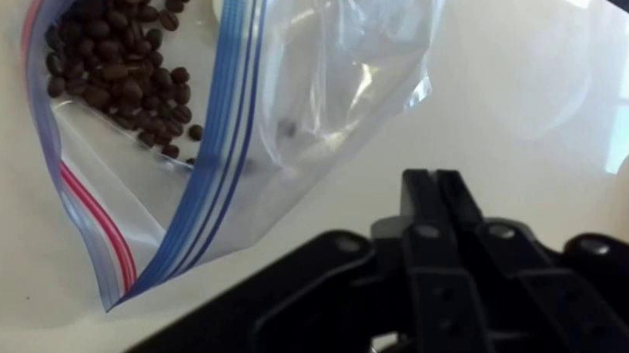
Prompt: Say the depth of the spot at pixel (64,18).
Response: 25 centimeters.

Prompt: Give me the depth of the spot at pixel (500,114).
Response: 48 centimeters.

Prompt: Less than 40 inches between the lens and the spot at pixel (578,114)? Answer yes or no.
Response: Yes.

